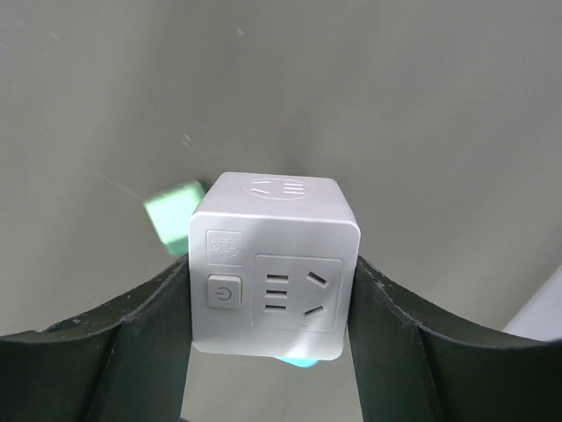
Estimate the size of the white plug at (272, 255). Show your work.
Actual size ≈ 7.3 cm
Endpoints: (266, 355), (278, 176)
Apparent size = √((278 − 266)² + (355 − 176)²) = 179 px
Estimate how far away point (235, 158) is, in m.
0.265
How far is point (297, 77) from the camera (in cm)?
25.1
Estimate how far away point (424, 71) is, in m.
0.256
